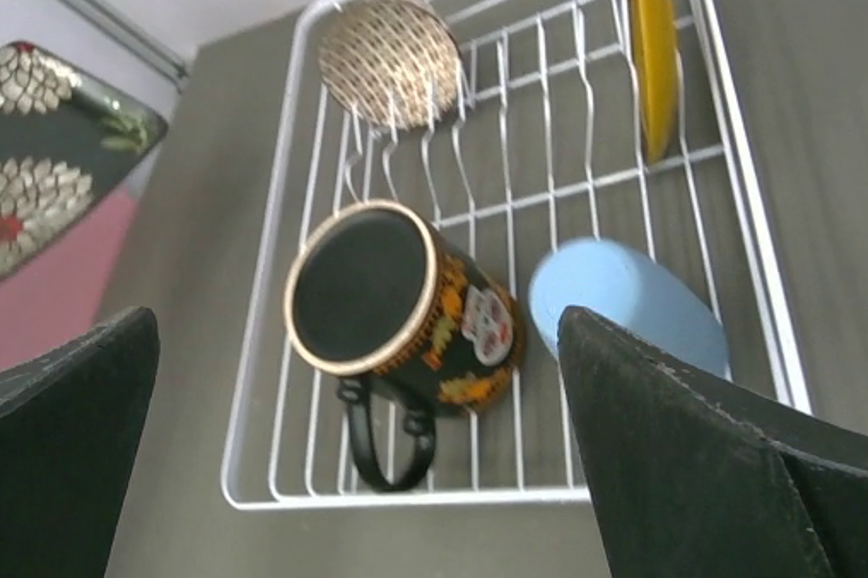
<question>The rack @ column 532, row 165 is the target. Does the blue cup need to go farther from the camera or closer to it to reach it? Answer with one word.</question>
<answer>farther</answer>
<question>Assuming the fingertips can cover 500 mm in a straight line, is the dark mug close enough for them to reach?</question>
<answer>yes</answer>
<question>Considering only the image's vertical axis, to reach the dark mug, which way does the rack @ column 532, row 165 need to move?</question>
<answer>down</answer>
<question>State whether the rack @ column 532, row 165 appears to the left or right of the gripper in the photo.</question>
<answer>right</answer>
